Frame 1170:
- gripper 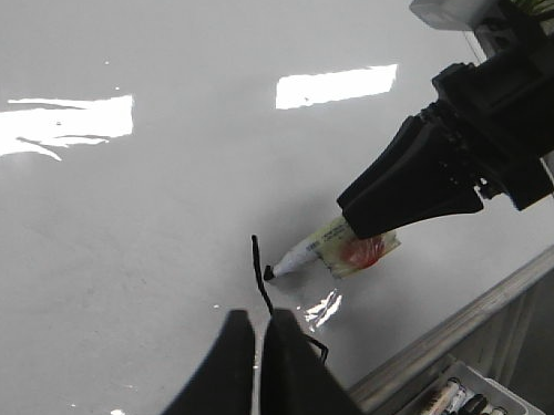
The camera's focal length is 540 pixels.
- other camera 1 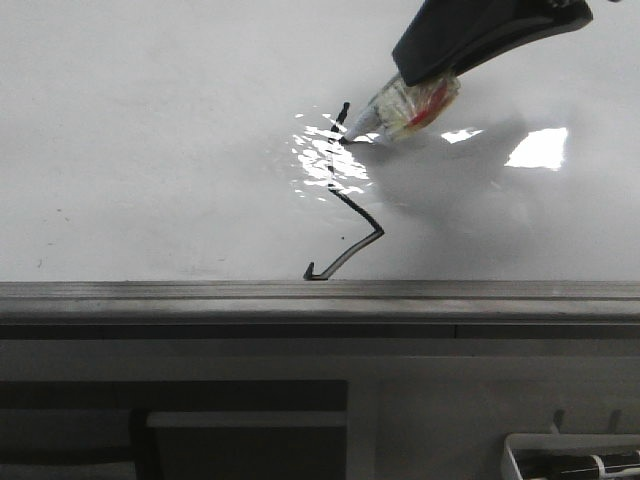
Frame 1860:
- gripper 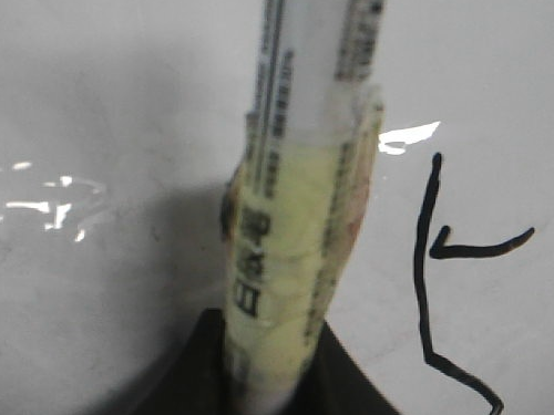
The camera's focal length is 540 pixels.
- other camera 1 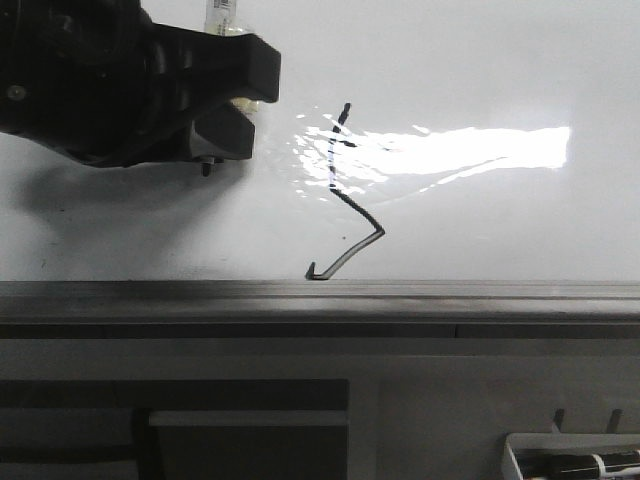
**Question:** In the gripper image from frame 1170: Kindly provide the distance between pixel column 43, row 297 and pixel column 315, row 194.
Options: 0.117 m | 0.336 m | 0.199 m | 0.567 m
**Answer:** 0.199 m

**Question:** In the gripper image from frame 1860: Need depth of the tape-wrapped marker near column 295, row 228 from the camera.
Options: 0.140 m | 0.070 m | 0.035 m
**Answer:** 0.070 m

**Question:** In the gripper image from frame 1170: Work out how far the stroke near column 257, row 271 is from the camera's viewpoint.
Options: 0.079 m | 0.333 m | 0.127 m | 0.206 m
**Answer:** 0.333 m

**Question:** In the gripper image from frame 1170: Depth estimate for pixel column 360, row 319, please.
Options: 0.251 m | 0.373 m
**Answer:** 0.373 m

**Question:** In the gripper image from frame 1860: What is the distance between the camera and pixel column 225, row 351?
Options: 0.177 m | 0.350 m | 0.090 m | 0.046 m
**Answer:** 0.090 m

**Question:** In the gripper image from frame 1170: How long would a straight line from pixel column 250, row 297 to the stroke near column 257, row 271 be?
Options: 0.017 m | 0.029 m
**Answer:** 0.017 m

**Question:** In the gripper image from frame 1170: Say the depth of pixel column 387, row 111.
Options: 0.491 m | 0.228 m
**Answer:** 0.491 m

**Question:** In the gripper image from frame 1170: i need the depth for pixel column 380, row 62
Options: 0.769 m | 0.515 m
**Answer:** 0.515 m

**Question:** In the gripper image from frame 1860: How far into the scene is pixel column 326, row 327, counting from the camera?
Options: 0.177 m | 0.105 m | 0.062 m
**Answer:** 0.105 m

